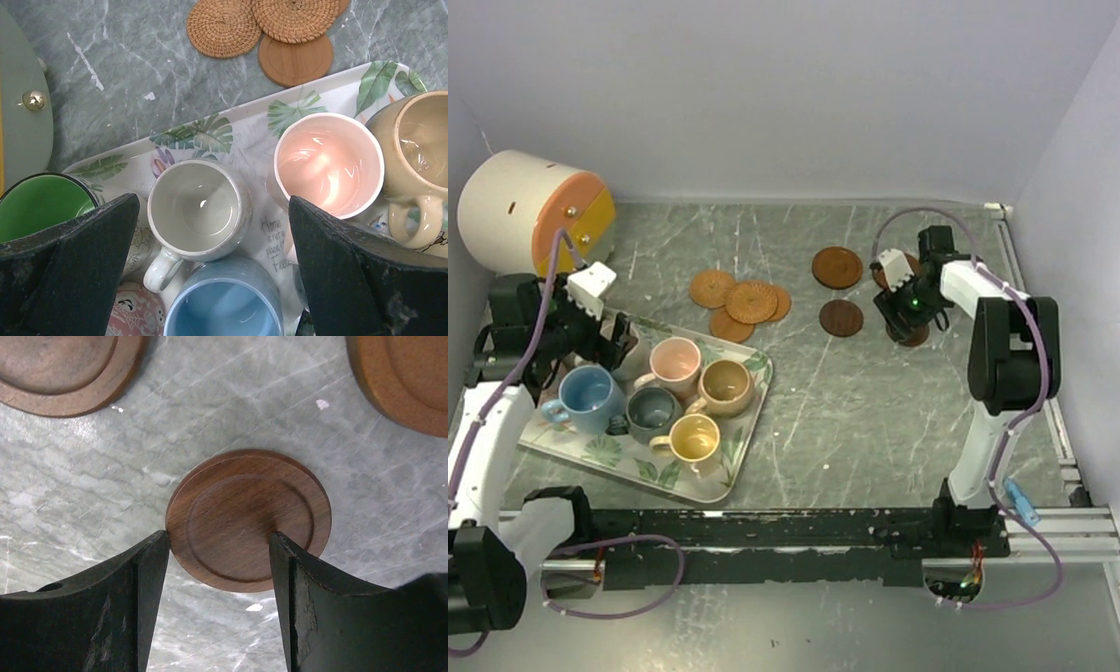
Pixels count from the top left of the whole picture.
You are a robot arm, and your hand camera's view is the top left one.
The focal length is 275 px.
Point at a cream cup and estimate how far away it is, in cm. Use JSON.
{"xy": [199, 210], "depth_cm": 30.1}
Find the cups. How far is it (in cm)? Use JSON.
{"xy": [329, 164], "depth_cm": 28.8}
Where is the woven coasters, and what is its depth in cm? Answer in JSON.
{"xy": [224, 28], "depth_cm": 35.0}
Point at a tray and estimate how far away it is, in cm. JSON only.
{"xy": [210, 133], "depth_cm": 32.3}
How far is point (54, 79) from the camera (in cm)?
36.3
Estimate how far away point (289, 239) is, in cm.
23.5
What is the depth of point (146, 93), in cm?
34.8
